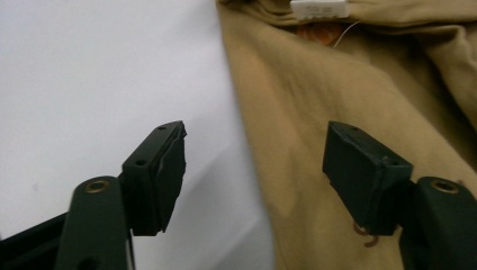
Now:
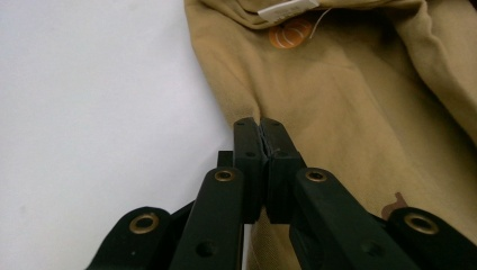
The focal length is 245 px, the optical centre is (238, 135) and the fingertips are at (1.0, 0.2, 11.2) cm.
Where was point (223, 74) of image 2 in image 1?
[245, 64]
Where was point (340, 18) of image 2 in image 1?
[368, 32]
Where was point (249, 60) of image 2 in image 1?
[273, 51]
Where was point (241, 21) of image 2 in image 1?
[266, 20]
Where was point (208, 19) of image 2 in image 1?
[234, 19]
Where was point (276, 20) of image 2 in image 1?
[302, 19]
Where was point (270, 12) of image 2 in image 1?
[302, 6]
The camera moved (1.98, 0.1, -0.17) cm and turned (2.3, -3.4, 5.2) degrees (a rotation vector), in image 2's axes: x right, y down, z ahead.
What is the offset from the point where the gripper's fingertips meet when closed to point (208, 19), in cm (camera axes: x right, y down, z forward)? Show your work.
Match in image 1: (234, 19)
Lens distortion: small
With the camera's turn undone = (234, 19) rotated by (-2.3, 3.4, -5.2) degrees = (239, 31)
Shift in x = 239 - 208 = 31 px
Pixels from centre = 239 - 238 = 1 px
Depth = (focal length * move right - pixels from centre * move ahead) / shift = (245 * 1.98 - 1 * (-0.17)) / 31 = (485.1 - (-0.17)) / 31 = 485.27 / 31 = 15.7 cm
Right of the camera = (x - centre x) * depth / focal length = (208 - 238) * 15.7 / 245 = -1.9 cm
Down from the camera = (y - centre y) * depth / focal length = (19 - 135) * 15.7 / 245 = -7.4 cm
Offset = (right, down, depth) - fingertips = (-1.9, -7.4, 15.7) - (1.0, 0.2, 11.2) = (-2.9, -7.6, 4.5) cm
Would the fingertips close on that exact spot? no
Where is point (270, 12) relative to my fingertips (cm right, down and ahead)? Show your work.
Match in image 1: (302, 6)
Lens distortion: small
With the camera's turn undone = (302, 6) rotated by (-2.3, 3.4, -5.2) degrees = (305, 11)
Shift in x = 305 - 270 = 35 px
Pixels from centre = 305 - 238 = 67 px
Depth = (focal length * move right - pixels from centre * move ahead) / shift = (245 * 1.98 - 67 * (-0.17)) / 35 = (485.1 - (-11.39)) / 35 = 496.49 / 35 = 14.2 cm
Right of the camera = (x - centre x) * depth / focal length = (270 - 238) * 14.2 / 245 = 1.9 cm
Down from the camera = (y - centre y) * depth / focal length = (12 - 135) * 14.2 / 245 = -7.1 cm
Offset = (right, down, depth) - fingertips = (1.9, -7.1, 14.2) - (1.0, 0.2, 11.2) = (0.9, -7.3, 3.0) cm
Would the fingertips close on that exact spot? no
